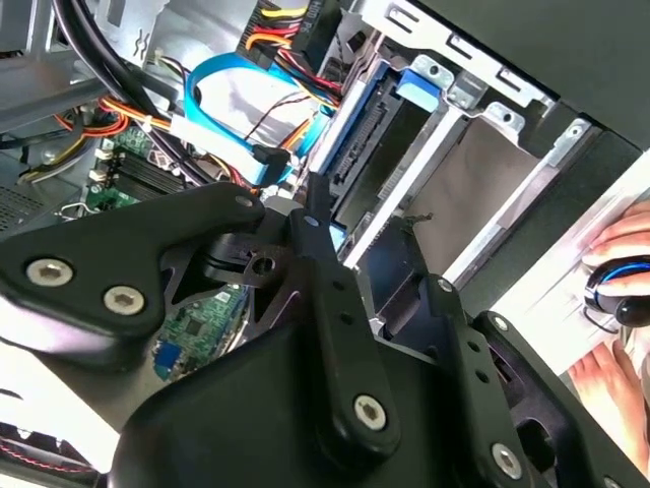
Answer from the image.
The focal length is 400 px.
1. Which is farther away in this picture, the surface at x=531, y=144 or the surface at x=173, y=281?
surface at x=531, y=144
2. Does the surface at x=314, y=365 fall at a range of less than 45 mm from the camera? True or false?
False
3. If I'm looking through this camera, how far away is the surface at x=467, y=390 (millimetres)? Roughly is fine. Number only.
78
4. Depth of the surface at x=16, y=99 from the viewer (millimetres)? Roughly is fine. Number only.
206
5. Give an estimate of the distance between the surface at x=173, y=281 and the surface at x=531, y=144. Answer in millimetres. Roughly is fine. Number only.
142
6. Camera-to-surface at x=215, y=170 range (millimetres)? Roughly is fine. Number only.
283
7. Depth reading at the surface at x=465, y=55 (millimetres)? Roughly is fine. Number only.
141
